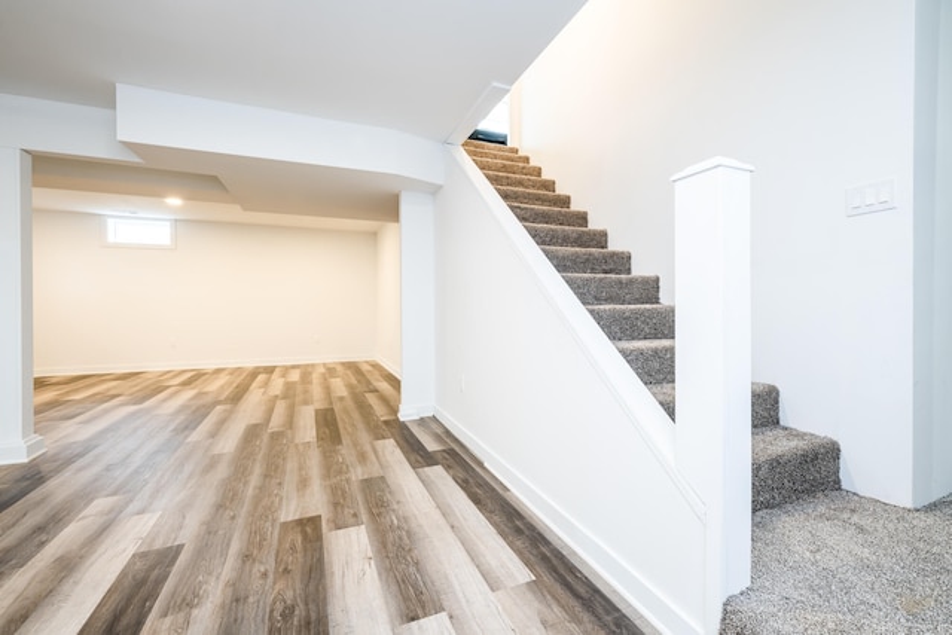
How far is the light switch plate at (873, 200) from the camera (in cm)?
146.8
